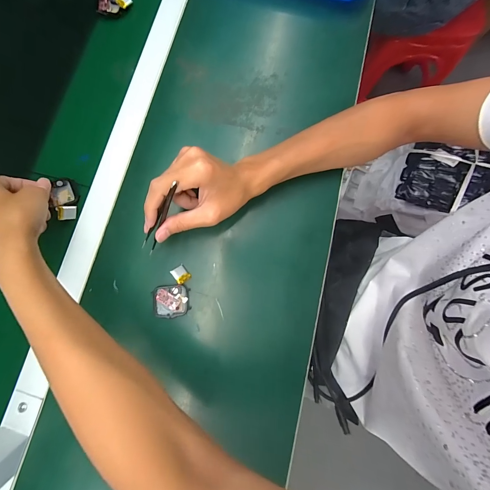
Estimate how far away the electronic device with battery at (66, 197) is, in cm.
36.3
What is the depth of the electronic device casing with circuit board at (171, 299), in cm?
33.5
